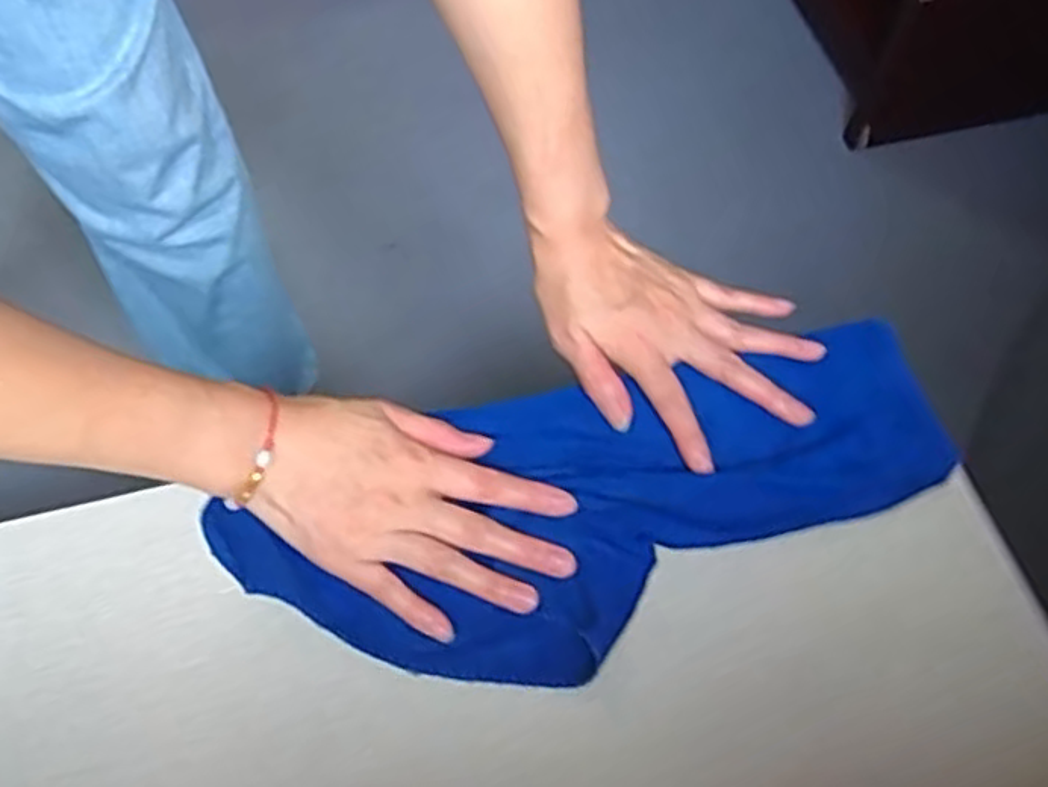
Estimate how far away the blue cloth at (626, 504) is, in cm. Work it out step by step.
Endpoints: (244, 588), (898, 341)
Actual span ≈ 37.6 cm
Span in the image = sqrt((898 - 244)^2 + (588 - 341)^2) = 699 px
Focal length ≈ 900 px
Depth = focal length * actual span / span in the image = 900 * 37.6 / 699 = 48.4 cm
